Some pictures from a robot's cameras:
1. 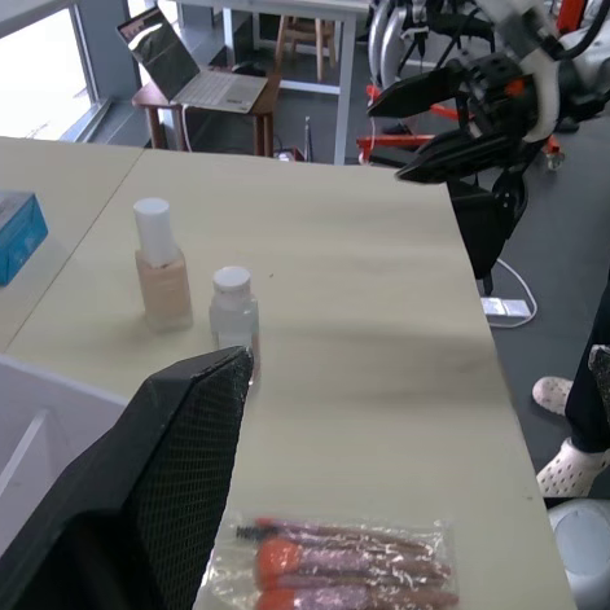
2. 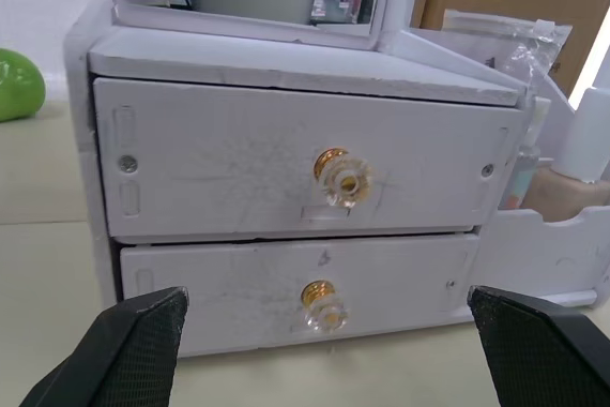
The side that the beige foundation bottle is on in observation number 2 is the right.
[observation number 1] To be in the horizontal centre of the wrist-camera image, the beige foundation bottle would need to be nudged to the right.
